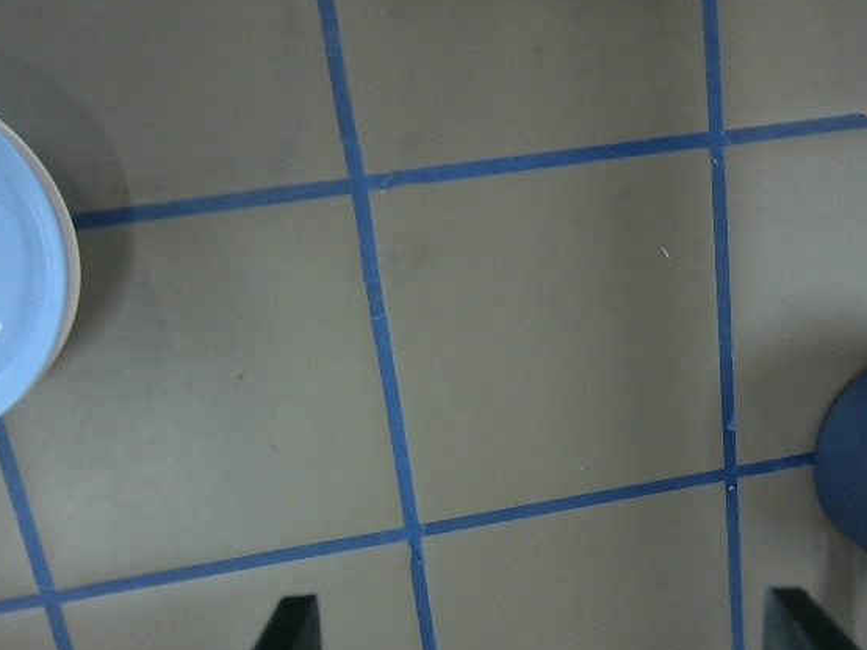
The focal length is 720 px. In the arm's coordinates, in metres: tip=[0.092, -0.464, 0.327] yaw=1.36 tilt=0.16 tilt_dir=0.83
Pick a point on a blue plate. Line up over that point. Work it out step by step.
Blue plate: at (30, 267)
Where the gripper would land: (432, 346)
Error right in the picture ≈ -0.239 m
Error up in the picture ≈ 0.059 m
Picture right, in the arm's axes = (cos(yaw), sin(yaw)) = (cos(1.36), sin(1.36)) = (0.209, 0.978)
Picture up, in the arm's axes = (-sin(yaw), cos(yaw)) = (-0.978, 0.209)
Move = error right × picture right + error up × picture up = -0.239 × (0.209, 0.978) + 0.059 × (-0.978, 0.209) = (-0.108, -0.221) m
Target = tip + move = (0.092, -0.464) + (-0.108, -0.221) = (-0.016, -0.685) m
Length of the move = √((-0.108)² + (-0.221)²) = 0.246 m
Lined up to begin with (within 0.02 m)? 0.246 ≥ 0.02, so no
